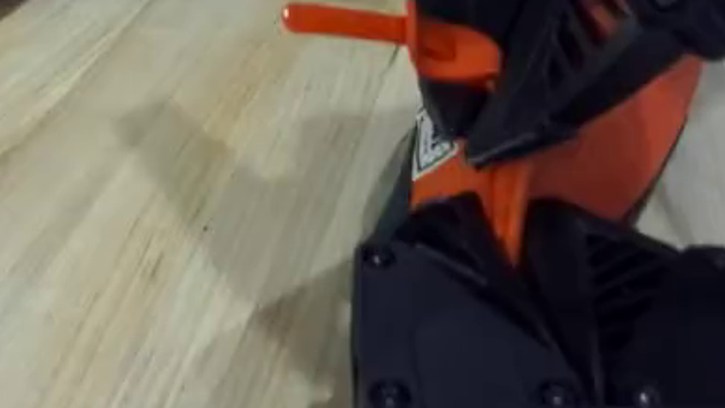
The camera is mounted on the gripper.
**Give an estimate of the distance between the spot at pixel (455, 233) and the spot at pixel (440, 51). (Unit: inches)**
1.8 in

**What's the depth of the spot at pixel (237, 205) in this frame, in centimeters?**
27.2 cm

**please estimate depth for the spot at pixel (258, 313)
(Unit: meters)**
0.240 m

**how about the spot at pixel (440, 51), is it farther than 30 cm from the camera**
no

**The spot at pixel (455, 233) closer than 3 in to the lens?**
no

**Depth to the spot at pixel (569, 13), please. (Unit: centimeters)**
15.0 cm

